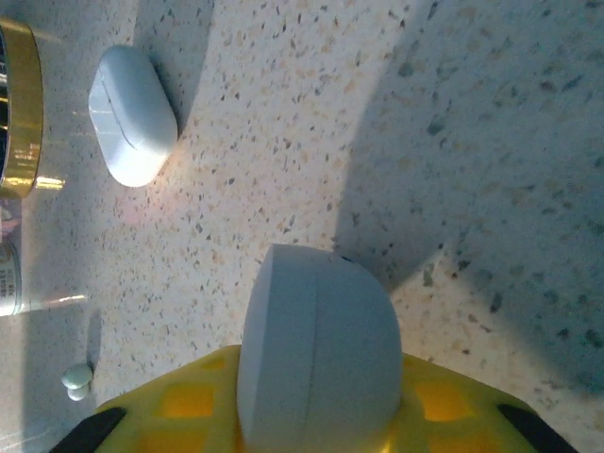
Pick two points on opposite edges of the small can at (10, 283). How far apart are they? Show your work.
Actual size ≈ 7.0 cm
Endpoints: (10, 243), (10, 314)
Size in pixels = 314 - 243 = 71 px
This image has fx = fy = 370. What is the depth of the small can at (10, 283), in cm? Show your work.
Depth = focal length × actual size / size in pixels = 370 × 7.0 / 71 = 36.5 cm
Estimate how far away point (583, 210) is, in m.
0.071
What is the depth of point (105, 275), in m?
0.220
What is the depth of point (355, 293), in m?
0.071
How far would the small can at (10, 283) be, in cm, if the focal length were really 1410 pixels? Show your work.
Depth = focal length × actual size / size in pixels = 1410 × 7.0 / 71 = 139.0 cm
